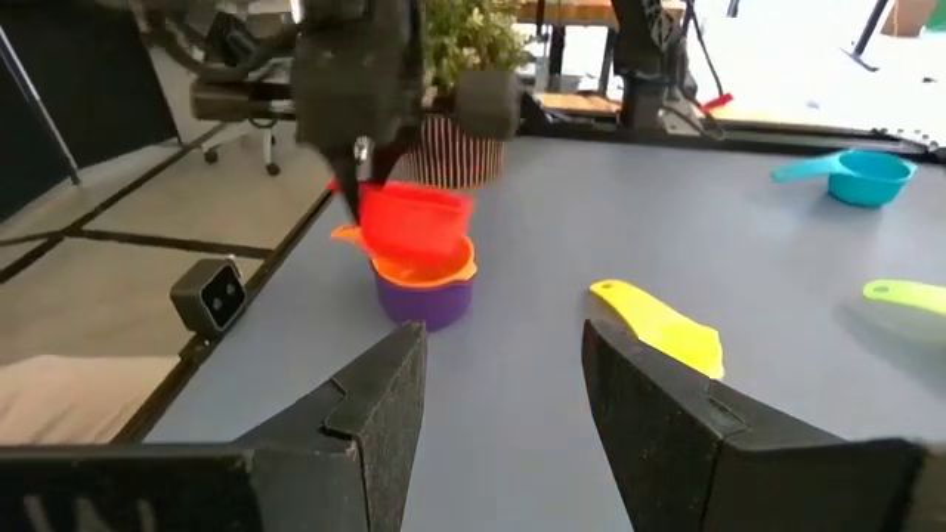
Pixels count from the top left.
The side offset from the fingertips to the orange cup seen at (429,266) works out to 4.1 centimeters to the left.
Moving straight along its axis, the tool tip reaches the level of the orange cup seen at (429,266) after 23.4 centimeters.
